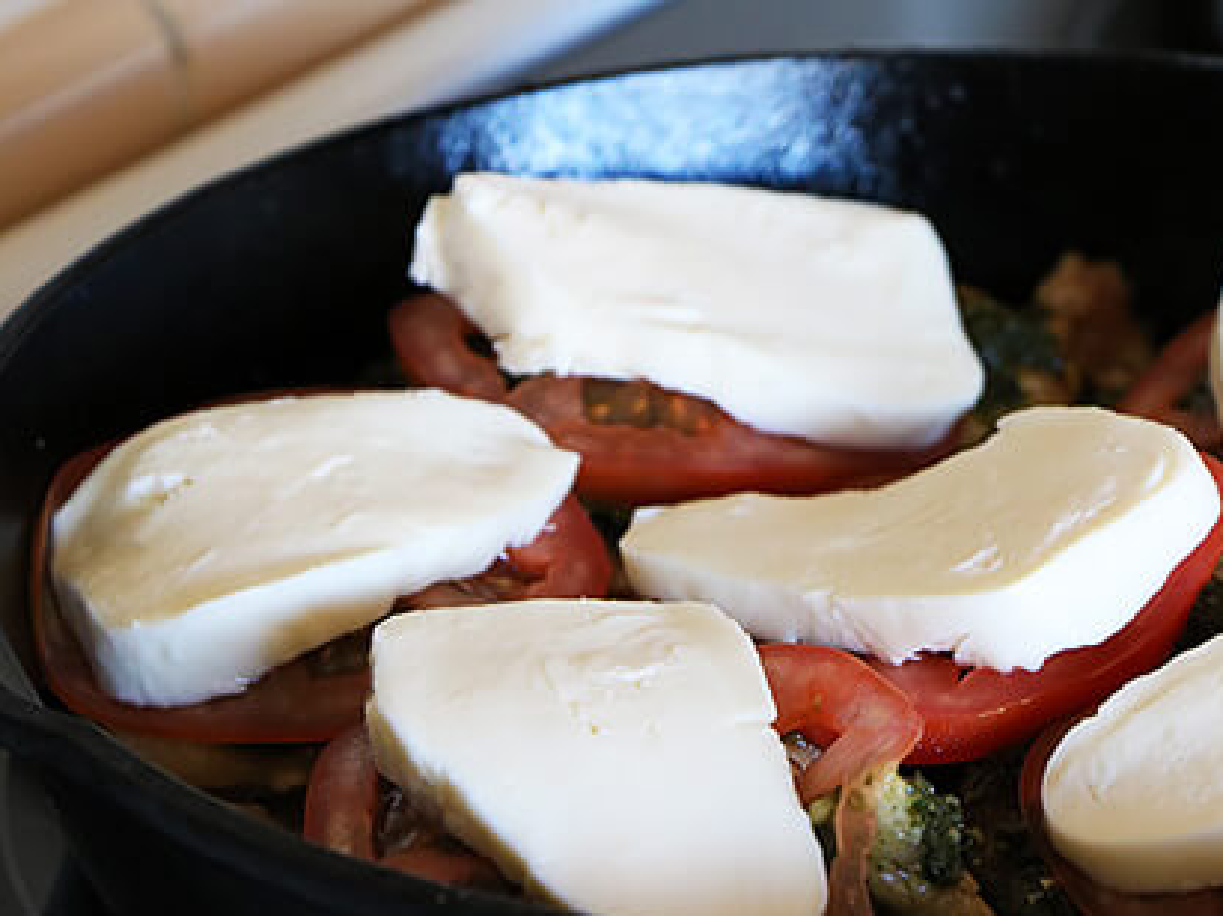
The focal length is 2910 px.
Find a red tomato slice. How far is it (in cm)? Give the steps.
Pixel: (310, 676)
Opposite edges: (43, 676), (608, 587)
Apparent size = sqrt((608 - 43)^2 + (676 - 587)^2) = 572 px
Actual size: about 7.5 cm
Depth = focal length * actual size / apparent size = 2910 * 7.5 / 572 = 38.2 cm
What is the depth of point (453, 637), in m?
0.355
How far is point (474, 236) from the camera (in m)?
0.438
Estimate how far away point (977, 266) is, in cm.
48.9
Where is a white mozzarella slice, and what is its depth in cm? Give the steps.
Pixel: (950, 545)
Opposite edges: (635, 587), (1218, 510)
Apparent size = sqrt((1218 - 635)^2 + (587 - 510)^2) = 588 px
Actual size: about 7.5 cm
Depth = focal length * actual size / apparent size = 2910 * 7.5 / 588 = 37.1 cm
